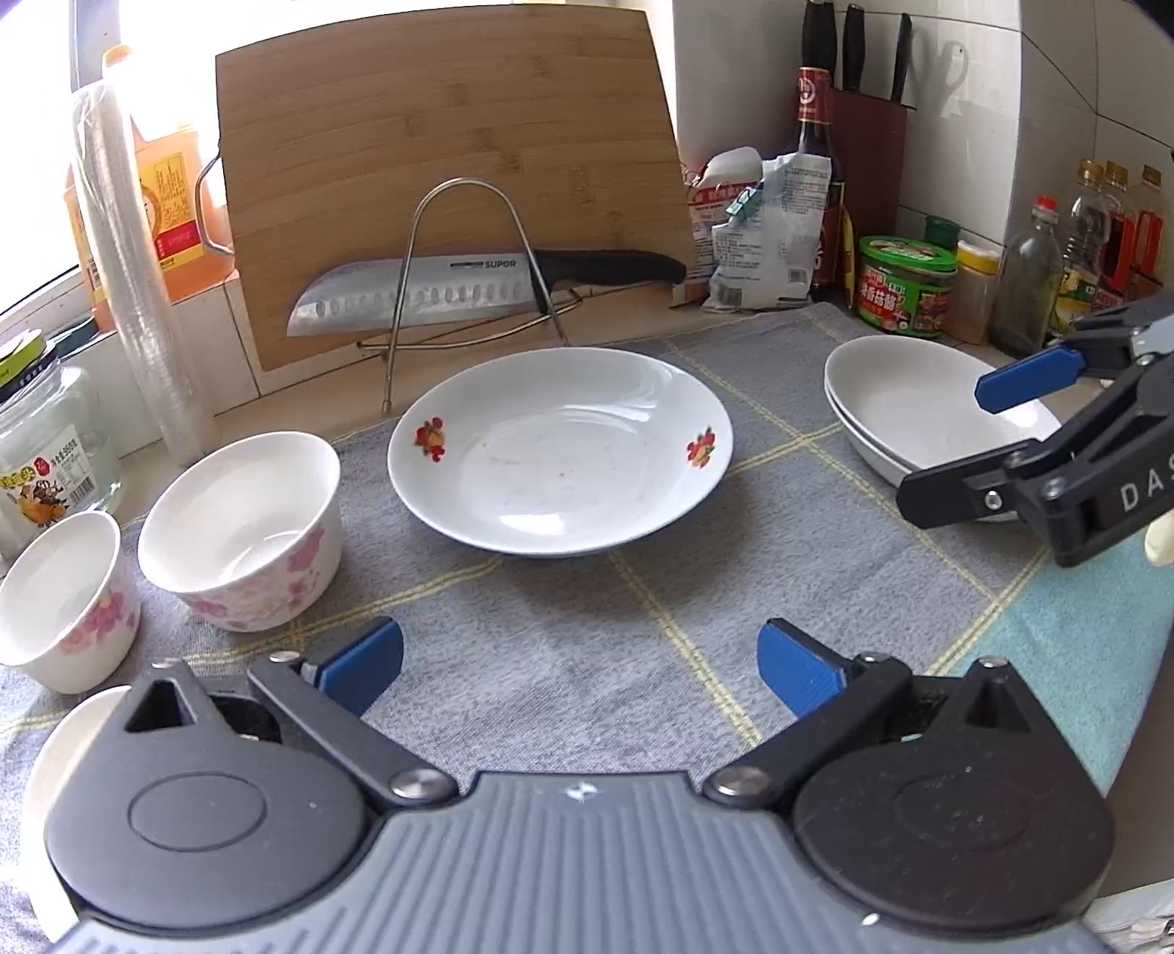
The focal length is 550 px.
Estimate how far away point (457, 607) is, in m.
0.24
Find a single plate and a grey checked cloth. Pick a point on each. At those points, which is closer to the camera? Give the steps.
Single plate: at (561, 450), depth ≈ 31.3 cm
Grey checked cloth: at (587, 660), depth ≈ 21.3 cm
Depths: 21.3 < 31.3
Closer to the camera: grey checked cloth
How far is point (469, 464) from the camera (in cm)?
30.5
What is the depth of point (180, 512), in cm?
22.6
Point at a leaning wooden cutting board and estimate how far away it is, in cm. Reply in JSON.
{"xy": [455, 139], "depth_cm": 32.2}
